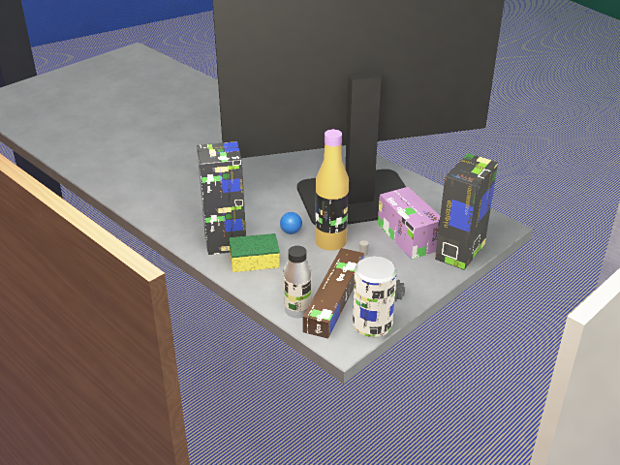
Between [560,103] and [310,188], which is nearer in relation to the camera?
[310,188]

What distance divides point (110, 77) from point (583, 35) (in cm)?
343.8

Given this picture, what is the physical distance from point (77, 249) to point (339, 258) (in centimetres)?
58.2

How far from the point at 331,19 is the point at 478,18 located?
28.0 cm

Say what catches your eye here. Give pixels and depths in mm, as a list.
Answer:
- box (465, 210): 1382 mm
- sponge (254, 252): 1427 mm

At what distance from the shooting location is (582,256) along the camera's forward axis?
9.738ft

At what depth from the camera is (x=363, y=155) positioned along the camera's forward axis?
1.547 m

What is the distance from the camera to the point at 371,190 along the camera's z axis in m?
1.599

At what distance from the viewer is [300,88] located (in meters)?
1.461

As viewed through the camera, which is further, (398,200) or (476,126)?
(476,126)

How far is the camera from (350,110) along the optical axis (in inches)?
58.63

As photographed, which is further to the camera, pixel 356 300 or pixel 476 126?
pixel 476 126

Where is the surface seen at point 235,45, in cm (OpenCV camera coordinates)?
(-12.8, -32.3, 138.2)

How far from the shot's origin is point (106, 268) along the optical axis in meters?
0.900

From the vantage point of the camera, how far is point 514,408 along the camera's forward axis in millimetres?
2367

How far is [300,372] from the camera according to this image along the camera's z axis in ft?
8.144

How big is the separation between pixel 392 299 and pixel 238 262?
12.06 inches

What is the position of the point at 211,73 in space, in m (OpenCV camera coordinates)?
(-0.522, -0.847, 4.257)
